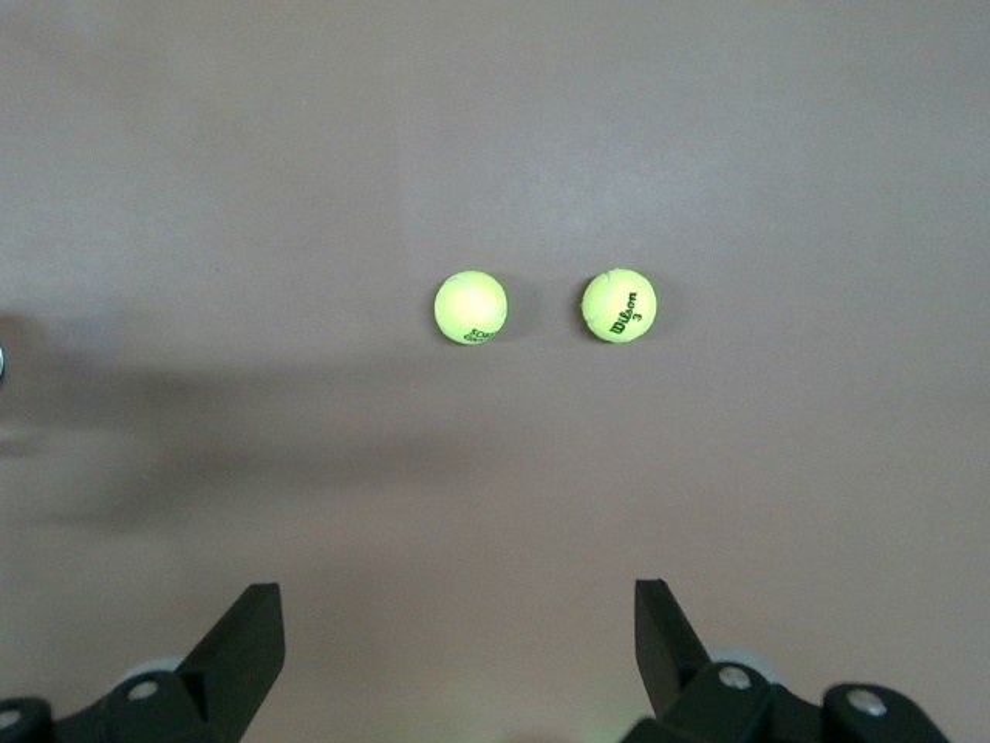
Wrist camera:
- how wide would u say the tennis ball at (469, 308) is
Give it in millimeters. A rough figure will do. Write numbers in words.
- Sixty-five millimetres.
- Checking: how far is the tennis ball at (469, 308) from my camera right now? Give it in millimeters. A rough figure will do. Write numbers in words.
- Five hundred thirty-two millimetres.
